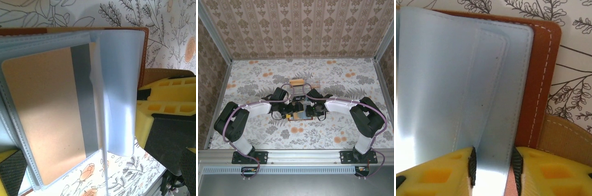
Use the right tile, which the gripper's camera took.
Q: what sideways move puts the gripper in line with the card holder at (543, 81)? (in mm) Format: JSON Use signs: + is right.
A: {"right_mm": 20}
